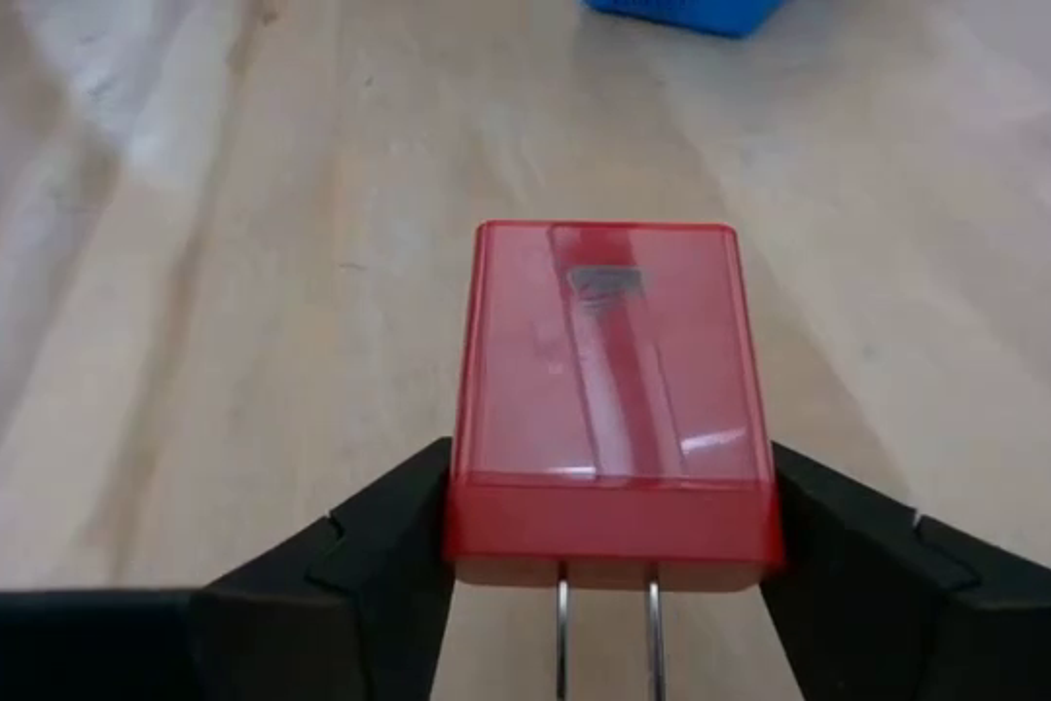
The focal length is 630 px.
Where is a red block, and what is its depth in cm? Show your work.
Pixel: (606, 380)
Edge pixels: (612, 587), (619, 225)
Size in the image = √((619 - 612)² + (587 - 225)²) = 362 px
Physical size ≈ 5.7 cm
Distance = focal length · physical size / size in the image = 630 · 5.7 / 362 = 9.9 cm
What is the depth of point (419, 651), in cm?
7.9
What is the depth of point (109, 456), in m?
0.172
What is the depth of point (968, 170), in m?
0.213
